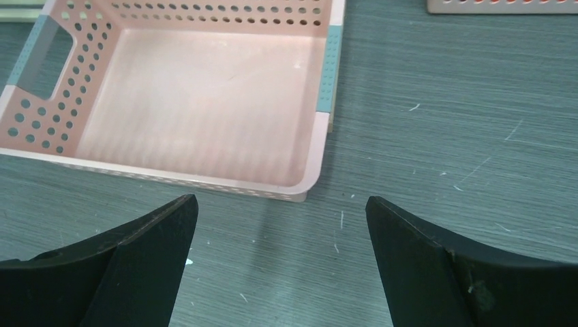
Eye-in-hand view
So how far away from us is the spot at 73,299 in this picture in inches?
2.5 inches
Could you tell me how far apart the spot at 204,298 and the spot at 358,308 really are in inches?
5.5 inches
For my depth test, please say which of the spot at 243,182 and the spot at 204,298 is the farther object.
the spot at 204,298
